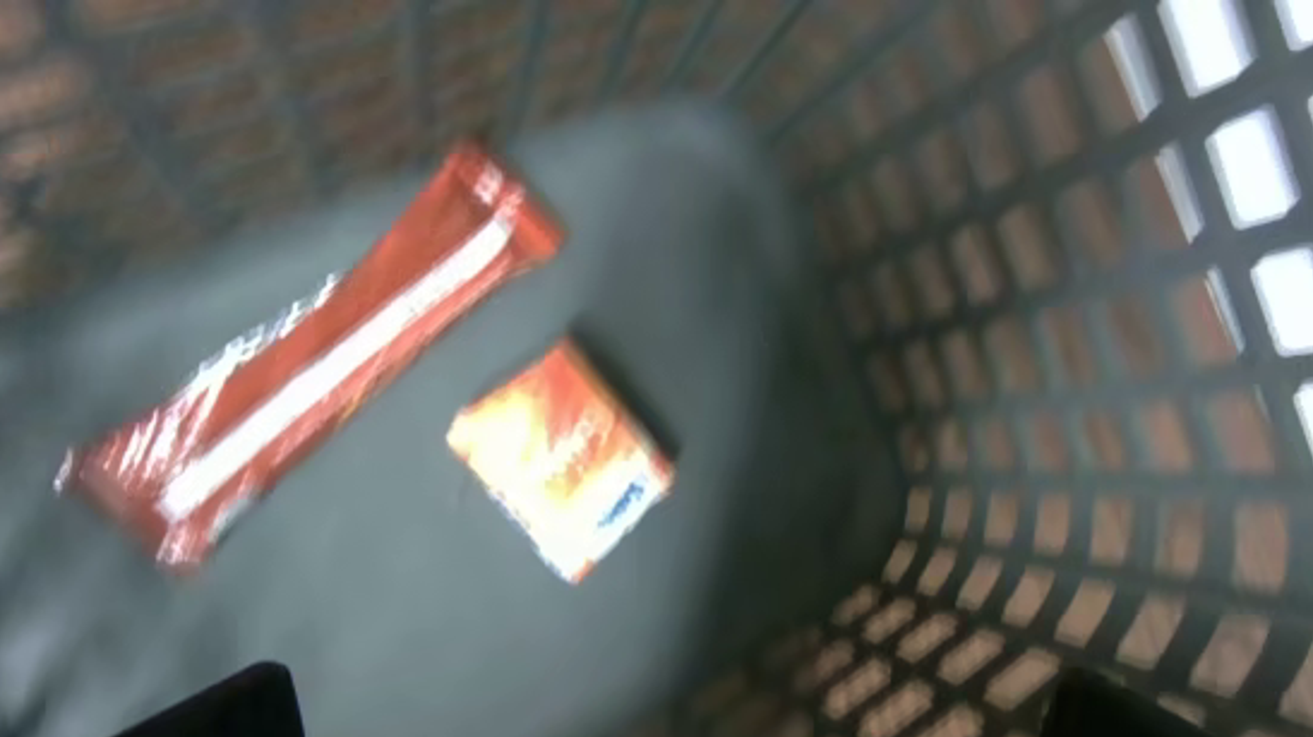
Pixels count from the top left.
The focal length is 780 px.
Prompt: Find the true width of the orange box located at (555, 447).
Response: roughly 71 mm

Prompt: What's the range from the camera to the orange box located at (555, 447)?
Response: roughly 288 mm

